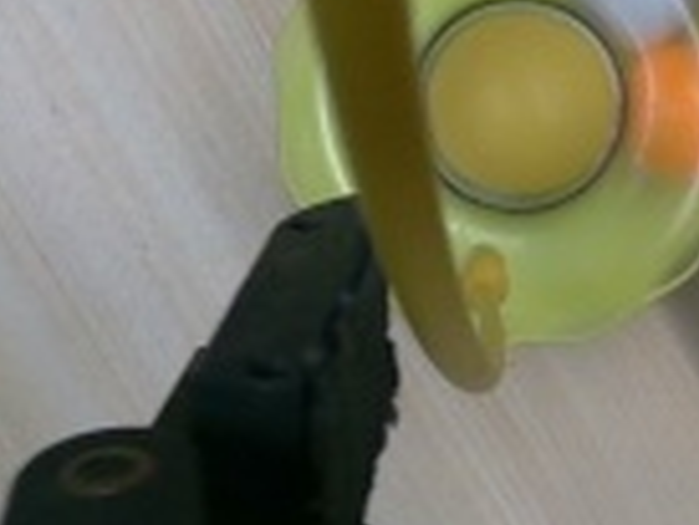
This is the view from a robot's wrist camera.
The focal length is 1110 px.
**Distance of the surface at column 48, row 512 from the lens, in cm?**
approx. 6.9 cm

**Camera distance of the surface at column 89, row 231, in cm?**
approx. 25.4 cm

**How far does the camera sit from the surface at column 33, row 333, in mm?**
approx. 258 mm

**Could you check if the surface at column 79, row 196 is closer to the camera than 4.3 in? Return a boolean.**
false

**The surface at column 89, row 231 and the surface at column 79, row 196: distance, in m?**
approx. 0.008 m

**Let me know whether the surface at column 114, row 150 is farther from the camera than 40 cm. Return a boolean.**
false

